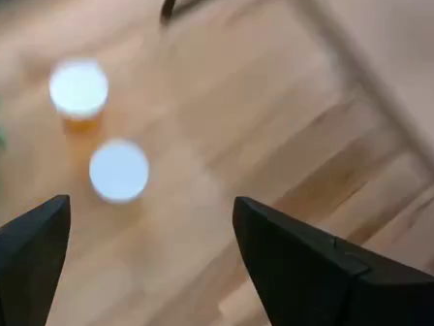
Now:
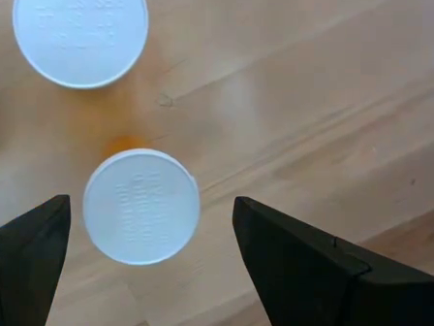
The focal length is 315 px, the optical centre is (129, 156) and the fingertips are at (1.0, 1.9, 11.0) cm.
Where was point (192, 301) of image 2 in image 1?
[167, 267]
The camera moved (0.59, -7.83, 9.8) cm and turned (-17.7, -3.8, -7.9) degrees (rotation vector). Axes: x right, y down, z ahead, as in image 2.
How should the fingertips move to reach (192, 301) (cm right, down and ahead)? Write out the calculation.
Same point in image 1: (167, 267)
Lens distortion: small
With the camera's turn undone = (167, 267) rotated by (17.7, 3.8, 7.9) degrees = (177, 171)
Disparity in y = 171 - 301 = -130 px
Pixels from centre = 171 - 156 = 15 px
Depth = (focal length * move down - pixels from centre * move ahead) / disparity = (315 * (-7.83) - 15 * 9.8) / (-130) = (-2466.45 - 147) / (-130) = -2613.45 / (-130) = 20.1 cm
Right of the camera = (x - centre x) * depth / focal length = (192 - 129) * 20.1 / 315 = 4.0 cm
Down from the camera = (y - centre y) * depth / focal length = (301 - 156) * 20.1 / 315 = 9.3 cm
Offset = (right, down, depth) - fingertips = (4.0, 9.3, 20.1) - (1.0, 1.9, 11.0) = (3.0, 7.4, 9.1) cm
Is that point where the fingertips would close? no
